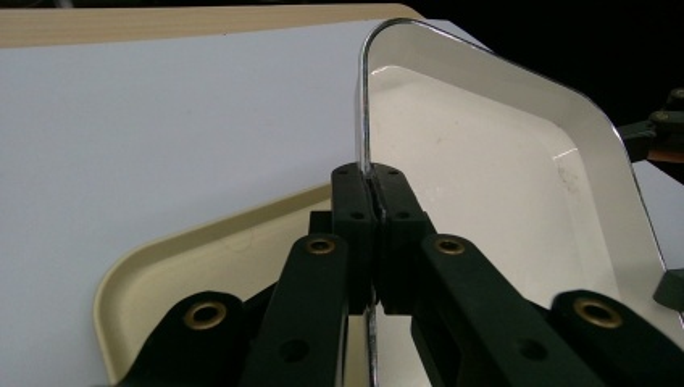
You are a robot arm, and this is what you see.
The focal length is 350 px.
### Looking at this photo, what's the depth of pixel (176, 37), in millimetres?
347 mm

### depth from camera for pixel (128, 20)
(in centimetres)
34.3 cm

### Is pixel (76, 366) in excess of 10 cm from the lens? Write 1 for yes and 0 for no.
1

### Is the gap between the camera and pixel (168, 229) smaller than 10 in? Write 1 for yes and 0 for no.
1

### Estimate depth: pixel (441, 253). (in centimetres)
7.0 cm

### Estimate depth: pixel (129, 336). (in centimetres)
16.7 cm

